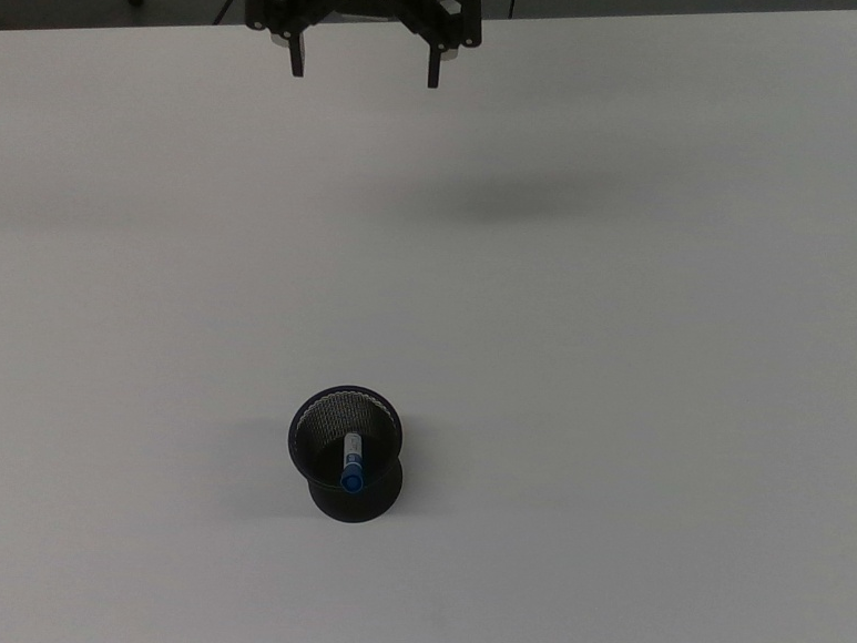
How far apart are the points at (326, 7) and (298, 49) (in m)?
0.054
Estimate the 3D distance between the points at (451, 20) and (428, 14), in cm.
2.2
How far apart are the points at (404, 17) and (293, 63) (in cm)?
9.3
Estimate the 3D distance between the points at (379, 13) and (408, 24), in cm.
2.0
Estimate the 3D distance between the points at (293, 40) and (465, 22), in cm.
11.5
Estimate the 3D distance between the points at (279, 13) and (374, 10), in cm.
6.4
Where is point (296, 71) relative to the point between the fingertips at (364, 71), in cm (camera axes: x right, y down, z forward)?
-4.5, 0.4, -1.4
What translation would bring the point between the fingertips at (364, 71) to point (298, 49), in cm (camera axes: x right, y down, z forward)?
-4.0, -0.6, -2.9
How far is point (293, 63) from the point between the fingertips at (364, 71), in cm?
5.0
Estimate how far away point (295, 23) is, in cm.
63.6
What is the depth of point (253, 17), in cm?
63.2
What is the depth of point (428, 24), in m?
0.634
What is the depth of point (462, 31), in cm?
64.1
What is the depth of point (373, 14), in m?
0.631
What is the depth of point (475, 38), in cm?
64.6
